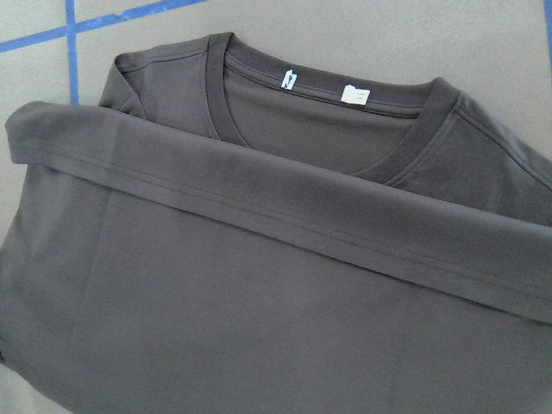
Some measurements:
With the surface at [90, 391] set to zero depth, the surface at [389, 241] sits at -58 mm.
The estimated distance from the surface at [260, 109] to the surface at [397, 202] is 130 mm.
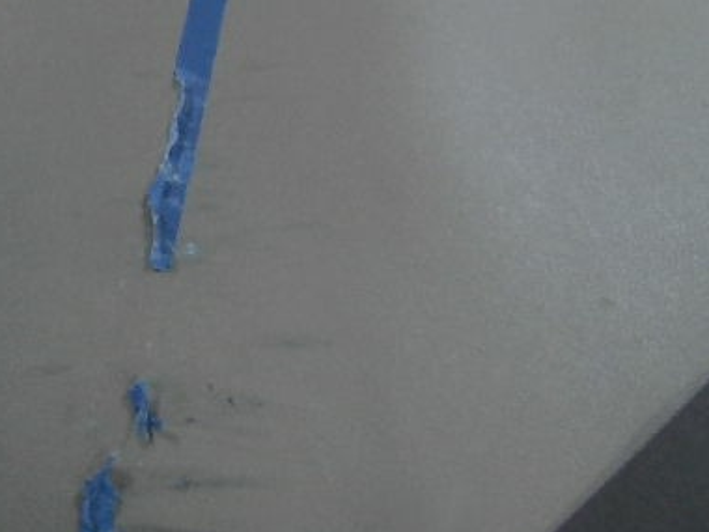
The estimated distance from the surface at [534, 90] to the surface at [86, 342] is 134 mm.
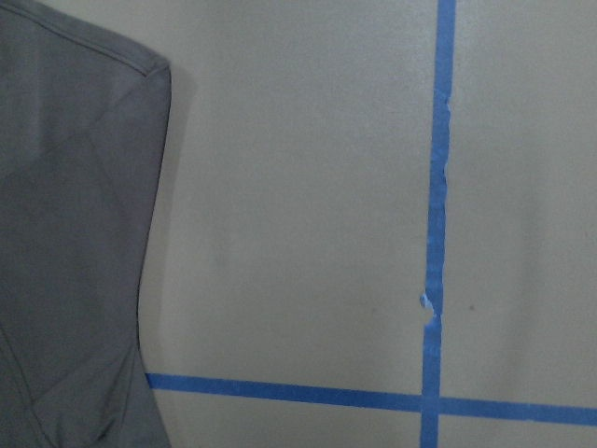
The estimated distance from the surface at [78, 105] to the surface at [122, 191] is 64 mm.
